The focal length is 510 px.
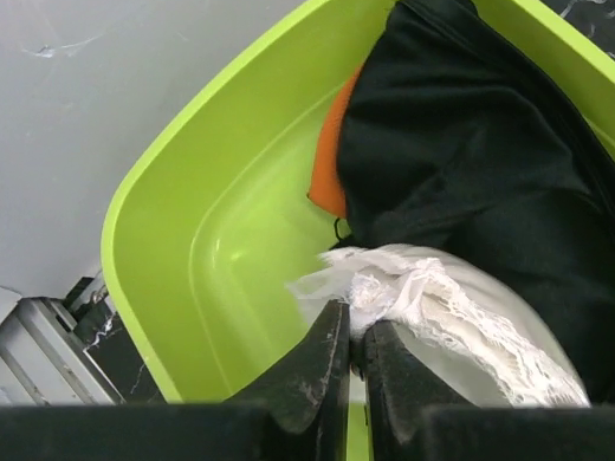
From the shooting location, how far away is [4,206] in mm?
326

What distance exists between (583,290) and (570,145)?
0.270 feet

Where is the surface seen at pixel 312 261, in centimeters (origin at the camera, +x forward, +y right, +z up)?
(34.2, 0.5, -2.1)

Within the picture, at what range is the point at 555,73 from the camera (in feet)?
0.850

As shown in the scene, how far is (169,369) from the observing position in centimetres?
28.0

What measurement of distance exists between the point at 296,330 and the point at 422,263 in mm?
204

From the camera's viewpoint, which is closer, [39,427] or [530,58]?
[39,427]

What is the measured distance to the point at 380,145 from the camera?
0.923ft

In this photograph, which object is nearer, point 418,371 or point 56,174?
point 418,371

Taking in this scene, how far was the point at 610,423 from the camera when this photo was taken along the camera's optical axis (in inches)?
1.19

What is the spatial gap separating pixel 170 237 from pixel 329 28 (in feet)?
0.520

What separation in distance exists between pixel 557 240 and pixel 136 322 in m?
0.222

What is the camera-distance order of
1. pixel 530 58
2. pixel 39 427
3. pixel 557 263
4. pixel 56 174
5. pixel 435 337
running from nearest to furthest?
1. pixel 39 427
2. pixel 435 337
3. pixel 557 263
4. pixel 530 58
5. pixel 56 174

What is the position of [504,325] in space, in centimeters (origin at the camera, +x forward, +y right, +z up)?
(14.6, 5.9, -2.8)

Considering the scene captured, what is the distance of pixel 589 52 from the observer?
23.5 cm

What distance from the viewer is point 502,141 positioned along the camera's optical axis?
0.898 ft

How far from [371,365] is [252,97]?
24.2 cm

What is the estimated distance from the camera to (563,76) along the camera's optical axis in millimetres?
255

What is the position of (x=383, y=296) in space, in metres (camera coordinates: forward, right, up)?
(0.137, 0.021, -0.018)

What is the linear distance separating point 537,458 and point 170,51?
1.112 ft

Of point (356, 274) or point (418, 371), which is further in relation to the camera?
point (356, 274)

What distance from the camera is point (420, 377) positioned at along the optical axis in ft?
0.283

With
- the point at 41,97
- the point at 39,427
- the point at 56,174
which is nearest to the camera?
the point at 39,427
